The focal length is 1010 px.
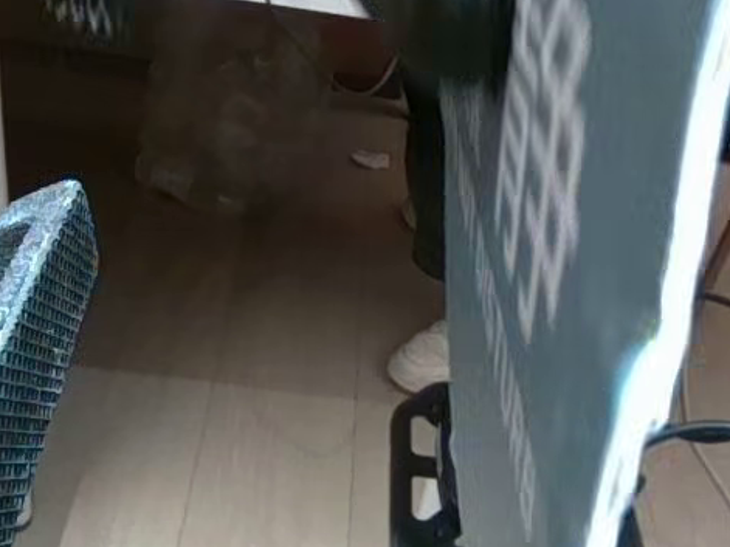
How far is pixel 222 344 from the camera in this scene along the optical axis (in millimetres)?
1421

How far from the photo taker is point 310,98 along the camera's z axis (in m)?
1.636

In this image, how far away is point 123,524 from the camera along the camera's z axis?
115.9cm

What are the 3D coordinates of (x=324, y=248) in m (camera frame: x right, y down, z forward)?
(-0.065, -0.041, 1.641)

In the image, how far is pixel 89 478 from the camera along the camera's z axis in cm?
120.1

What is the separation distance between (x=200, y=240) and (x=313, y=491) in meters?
0.513

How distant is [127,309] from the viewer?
4.732ft

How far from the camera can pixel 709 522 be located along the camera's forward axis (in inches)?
50.31

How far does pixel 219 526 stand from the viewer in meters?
1.183

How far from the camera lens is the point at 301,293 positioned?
5.072ft

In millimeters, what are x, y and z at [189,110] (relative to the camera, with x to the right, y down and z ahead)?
(-282, -262, 1622)

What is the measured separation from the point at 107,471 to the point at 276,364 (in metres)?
0.292

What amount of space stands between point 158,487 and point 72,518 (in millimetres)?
106

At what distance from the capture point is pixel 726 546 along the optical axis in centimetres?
125.6

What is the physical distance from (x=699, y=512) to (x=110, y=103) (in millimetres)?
1236

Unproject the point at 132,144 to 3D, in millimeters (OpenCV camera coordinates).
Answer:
(-407, -225, 1767)
